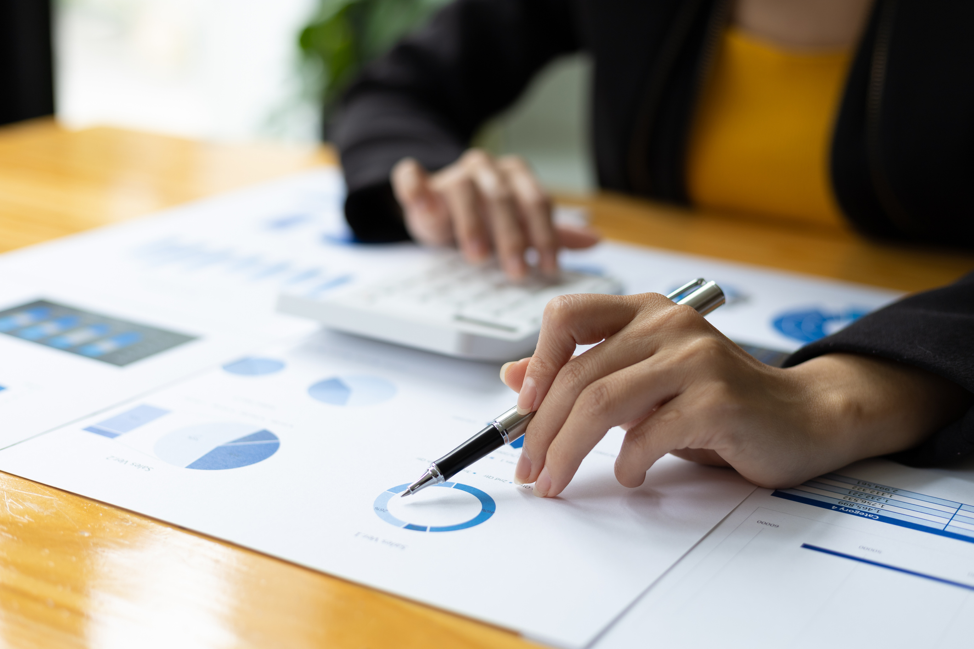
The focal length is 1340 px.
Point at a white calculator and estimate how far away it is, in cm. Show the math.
Position in the image: (447, 306)
Edges: (280, 310), (620, 292)
Size in the image = sqrt((620 - 280)^2 + (310 - 292)^2) = 340 px
True size ≈ 14.2 cm
Depth = focal length * true size / size in the image = 1340 * 14.2 / 340 = 56.0 cm
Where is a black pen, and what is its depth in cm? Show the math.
Position in the image: (519, 423)
Edges: (399, 496), (715, 283)
Size in the image = sqrt((715 - 399)^2 + (496 - 283)^2) = 381 px
True size ≈ 12.6 cm
Depth = focal length * true size / size in the image = 1340 * 12.6 / 381 = 44.3 cm
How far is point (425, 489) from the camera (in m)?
0.435
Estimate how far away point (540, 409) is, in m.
0.441
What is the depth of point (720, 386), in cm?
42.7
